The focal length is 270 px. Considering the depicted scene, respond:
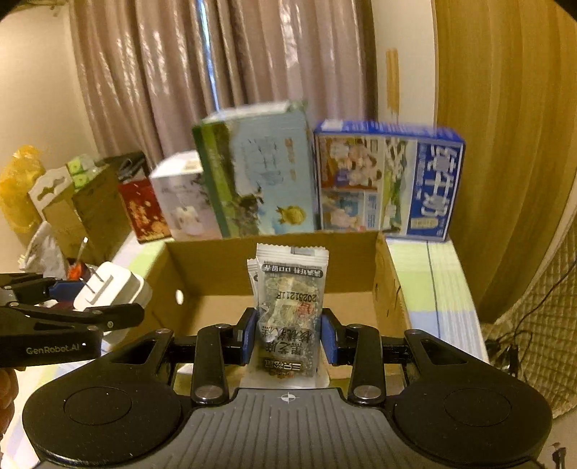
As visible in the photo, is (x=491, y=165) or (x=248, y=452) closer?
(x=248, y=452)

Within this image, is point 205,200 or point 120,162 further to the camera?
point 120,162

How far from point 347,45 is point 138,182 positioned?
43.96 inches

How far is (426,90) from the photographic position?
0.464 meters

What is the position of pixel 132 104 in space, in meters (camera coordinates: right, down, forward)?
(-0.921, -0.862, 1.242)

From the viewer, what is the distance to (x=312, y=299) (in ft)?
0.430

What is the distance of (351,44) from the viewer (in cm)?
97.2

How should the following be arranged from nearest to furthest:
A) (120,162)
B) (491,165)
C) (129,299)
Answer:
(129,299), (491,165), (120,162)

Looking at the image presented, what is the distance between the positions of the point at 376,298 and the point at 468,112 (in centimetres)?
43.7

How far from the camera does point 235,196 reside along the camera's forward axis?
0.513 meters

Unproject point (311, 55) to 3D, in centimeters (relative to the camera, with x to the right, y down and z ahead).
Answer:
(11.2, -93.4, 104.7)

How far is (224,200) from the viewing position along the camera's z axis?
524 mm

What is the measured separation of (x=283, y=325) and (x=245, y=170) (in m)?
0.395

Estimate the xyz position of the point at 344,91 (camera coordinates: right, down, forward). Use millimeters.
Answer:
(280, -782, 1154)

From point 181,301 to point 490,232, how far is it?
76.3 centimetres

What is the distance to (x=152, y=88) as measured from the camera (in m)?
1.194

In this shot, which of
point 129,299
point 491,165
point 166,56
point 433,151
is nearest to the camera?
point 129,299

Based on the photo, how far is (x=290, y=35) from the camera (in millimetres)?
963

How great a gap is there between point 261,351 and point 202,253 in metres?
0.309

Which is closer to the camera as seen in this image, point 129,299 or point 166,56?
point 129,299

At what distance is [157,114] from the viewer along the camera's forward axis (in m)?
1.297

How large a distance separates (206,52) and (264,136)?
3.578ft

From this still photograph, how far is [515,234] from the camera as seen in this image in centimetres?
56.9
